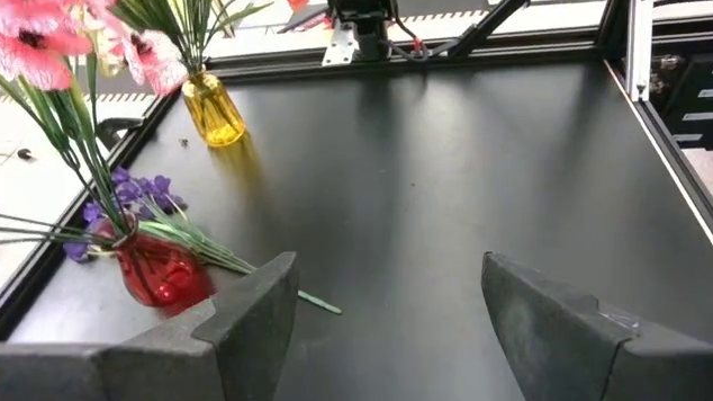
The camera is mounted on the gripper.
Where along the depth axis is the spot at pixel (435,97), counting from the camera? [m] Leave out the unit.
0.542

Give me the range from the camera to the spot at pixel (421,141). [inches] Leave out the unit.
19.1

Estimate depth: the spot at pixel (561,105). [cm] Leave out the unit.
49.1

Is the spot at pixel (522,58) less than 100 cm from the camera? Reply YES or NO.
YES

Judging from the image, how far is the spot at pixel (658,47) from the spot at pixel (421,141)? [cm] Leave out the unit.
39.3

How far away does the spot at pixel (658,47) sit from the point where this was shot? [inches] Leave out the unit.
21.0

